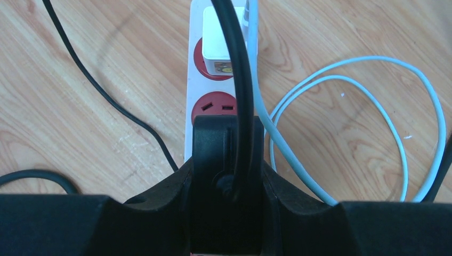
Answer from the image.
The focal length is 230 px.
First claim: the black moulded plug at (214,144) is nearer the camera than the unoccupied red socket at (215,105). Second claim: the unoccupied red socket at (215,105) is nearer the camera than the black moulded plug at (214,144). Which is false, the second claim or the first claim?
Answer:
the second claim
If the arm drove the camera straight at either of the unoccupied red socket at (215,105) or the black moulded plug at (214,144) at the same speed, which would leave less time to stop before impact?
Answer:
the black moulded plug
